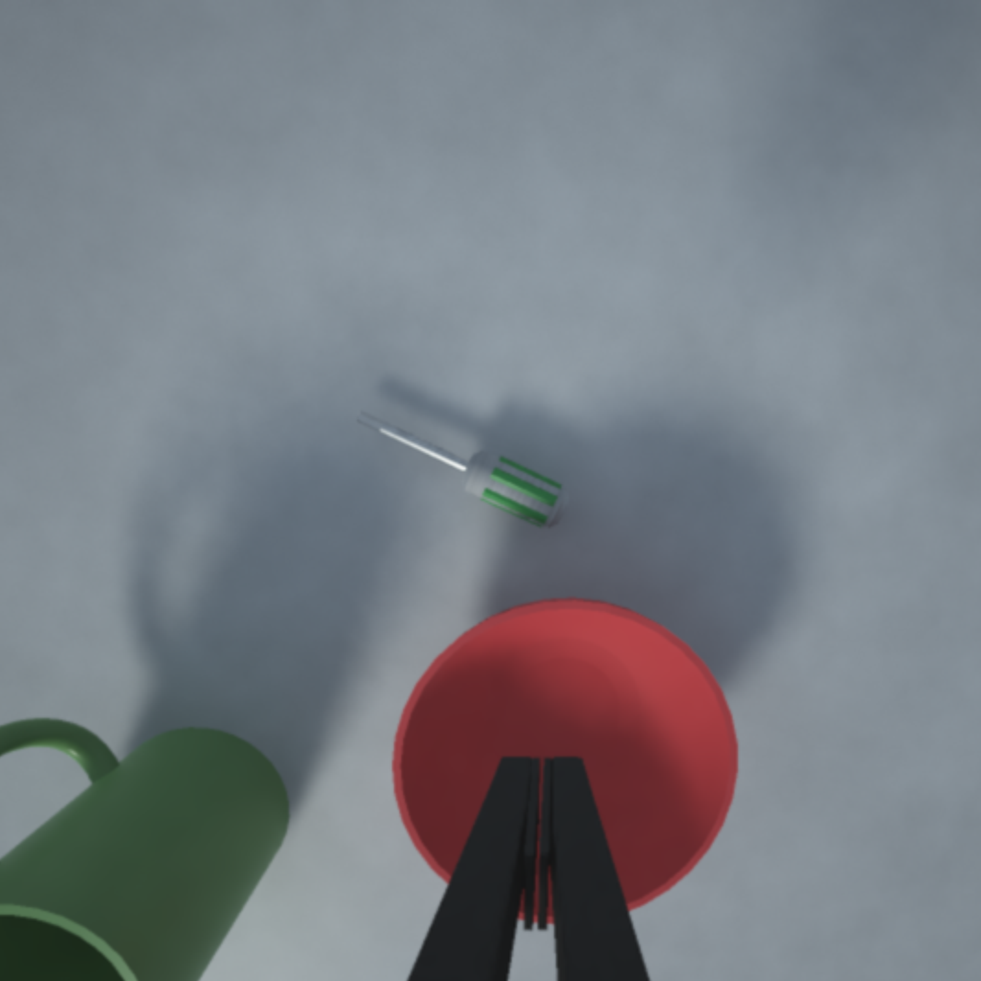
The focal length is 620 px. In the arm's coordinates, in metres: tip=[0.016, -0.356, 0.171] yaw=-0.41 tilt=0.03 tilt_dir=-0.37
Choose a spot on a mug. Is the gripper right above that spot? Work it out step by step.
Mug: at (98, 865)
Going straight down, the gripper lands at: (541, 638)
Offset right in the image ≈ -0.131 m
Offset up in the image ≈ -0.046 m
Image right, in the arm's axes = (cos(yaw), sin(yaw)) = (cos(-0.41), sin(-0.41)) = (0.917, -0.399)
Image up, in the arm's axes = (-sin(yaw), cos(yaw)) = (0.399, 0.917)
Move = offset right × image right + offset up × image up = -0.131 × (0.917, -0.399) + (-0.046) × (0.399, 0.917) = (-0.138, 0.010) m
Target = tip + move = (0.016, -0.356) + (-0.138, 0.010) = (-0.122, -0.346) m
Length of the move = √((-0.138)² + 0.010²) = 0.138 m
Lined up (within 0.02 m)? 0.138 ≥ 0.02, so no
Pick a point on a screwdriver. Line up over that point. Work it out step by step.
Screwdriver: at (492, 477)
Going straight down, the gripper lands at: (541, 638)
Offset right in the image ≈ -0.021 m
Offset up in the image ≈ 0.067 m
Image right, in the arm's axes = (cos(yaw), sin(yaw)) = (cos(-0.41), sin(-0.41)) = (0.917, -0.399)
Image up, in the arm's axes = (-sin(yaw), cos(yaw)) = (0.399, 0.917)
Move = offset right × image right + offset up × image up = -0.021 × (0.917, -0.399) + 0.067 × (0.399, 0.917) = (0.007, 0.070) m
Target = tip + move = (0.016, -0.356) + (0.007, 0.070) = (0.023, -0.286) m
Length of the move = √(0.007² + 0.070²) = 0.070 m
Already lined up (within 0.02 m)? 0.070 ≥ 0.02, so no
